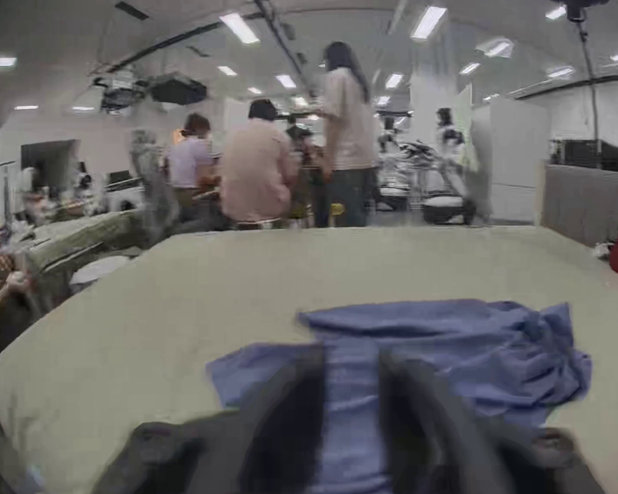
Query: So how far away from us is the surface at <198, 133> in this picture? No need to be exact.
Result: 5 feet
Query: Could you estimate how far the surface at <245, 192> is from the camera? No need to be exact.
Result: 5 feet
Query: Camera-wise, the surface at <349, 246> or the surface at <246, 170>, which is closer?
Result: The surface at <349, 246>
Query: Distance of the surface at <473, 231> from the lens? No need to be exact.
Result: 3 feet
